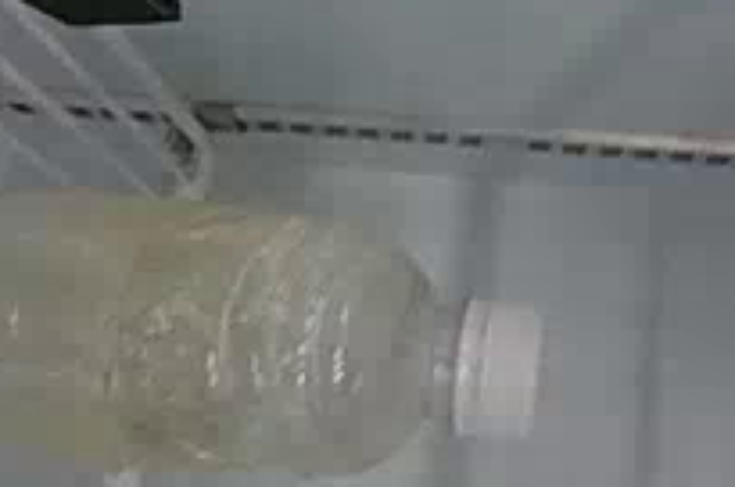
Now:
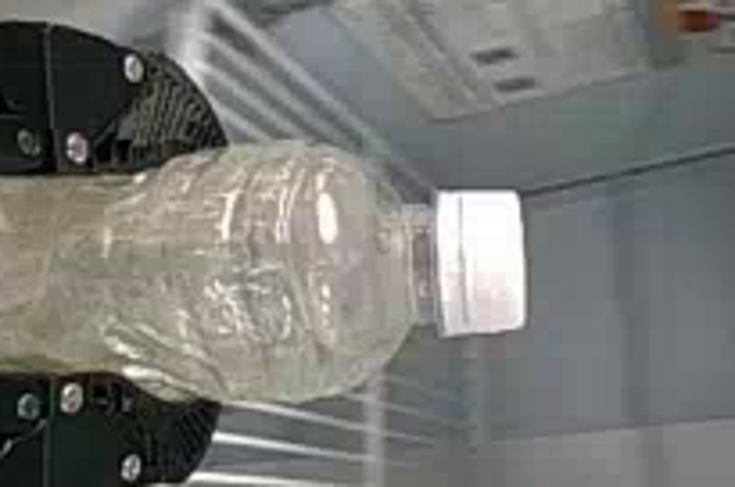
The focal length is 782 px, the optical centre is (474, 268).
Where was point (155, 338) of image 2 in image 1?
moved
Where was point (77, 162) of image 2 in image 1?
moved
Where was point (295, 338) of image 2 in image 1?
moved
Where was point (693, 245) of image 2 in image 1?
[598, 306]
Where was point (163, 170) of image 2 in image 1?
moved
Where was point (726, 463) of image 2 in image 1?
out of view
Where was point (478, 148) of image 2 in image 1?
out of view
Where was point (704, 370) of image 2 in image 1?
out of view
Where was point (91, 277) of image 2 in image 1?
moved
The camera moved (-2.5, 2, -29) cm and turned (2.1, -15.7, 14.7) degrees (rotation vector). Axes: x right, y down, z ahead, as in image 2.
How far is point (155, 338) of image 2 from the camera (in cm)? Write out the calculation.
In image 1: it moved, so can't triangulate
Depth by eye ≈ 14.2 cm
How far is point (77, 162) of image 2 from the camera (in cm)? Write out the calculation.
In image 1: it moved, so can't triangulate
Depth by eye ≈ 13.9 cm
